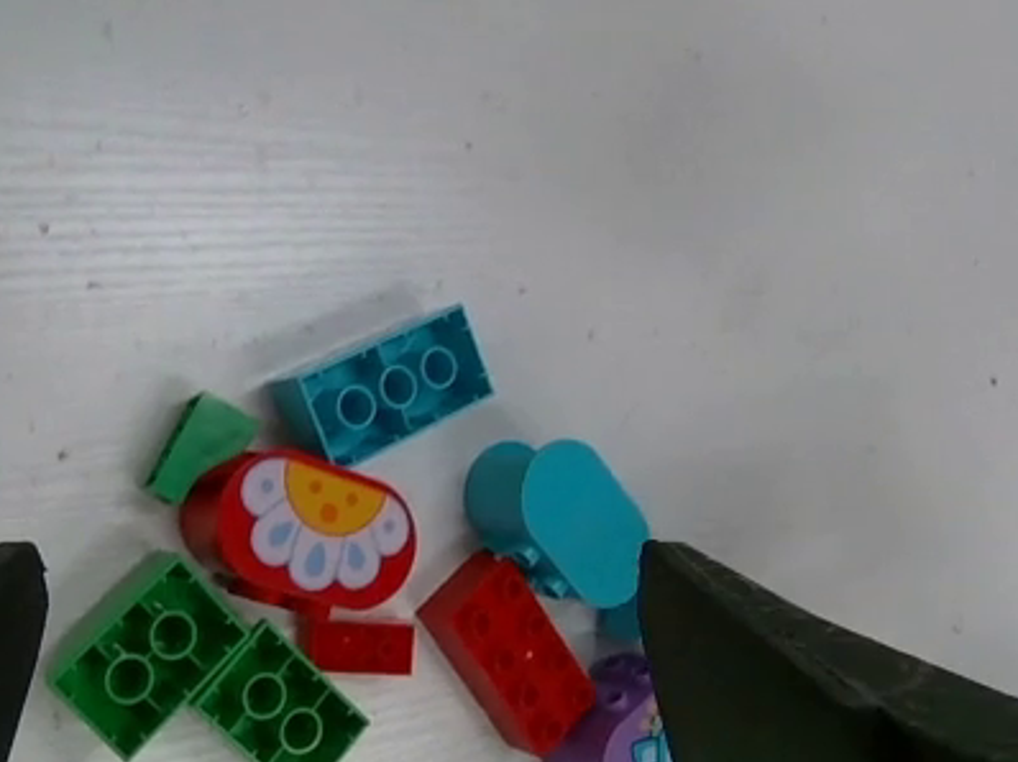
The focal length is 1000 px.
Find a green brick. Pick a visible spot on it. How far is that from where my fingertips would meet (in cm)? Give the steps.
Where the fingertips would meet: at (333, 563), depth ≈ 14.9 cm
Green brick: at (272, 701), depth ≈ 28.7 cm
Ahead = object depth - fingertip depth = 28.7 - 14.9 = 13.8 cm
Right of the fingertips ≈ -2.3 cm
Down from the fingertips ≈ 5.5 cm
Total distance = √(ahead² + right² + down²) = √(13.8² + (-2.3)² + 5.5²) = 15.0 cm
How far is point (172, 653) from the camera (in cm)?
27.3
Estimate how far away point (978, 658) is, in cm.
49.4
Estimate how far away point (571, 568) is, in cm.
32.7
